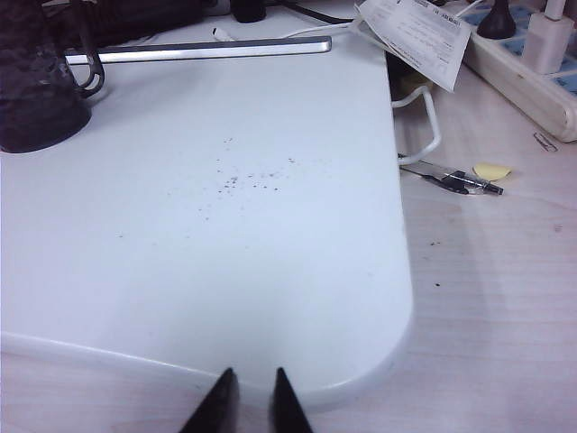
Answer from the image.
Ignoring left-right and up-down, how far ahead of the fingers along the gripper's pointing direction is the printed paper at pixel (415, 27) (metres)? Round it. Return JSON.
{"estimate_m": 0.36}
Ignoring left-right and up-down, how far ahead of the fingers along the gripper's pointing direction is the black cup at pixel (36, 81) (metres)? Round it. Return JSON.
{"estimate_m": 0.22}
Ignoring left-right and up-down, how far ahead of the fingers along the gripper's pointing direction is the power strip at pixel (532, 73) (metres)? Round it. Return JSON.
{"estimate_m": 0.30}
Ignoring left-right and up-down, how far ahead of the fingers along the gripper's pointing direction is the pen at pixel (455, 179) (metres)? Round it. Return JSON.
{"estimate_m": 0.21}
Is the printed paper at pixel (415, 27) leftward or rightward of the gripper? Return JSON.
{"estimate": "right"}
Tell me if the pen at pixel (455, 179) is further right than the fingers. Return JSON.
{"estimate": true}
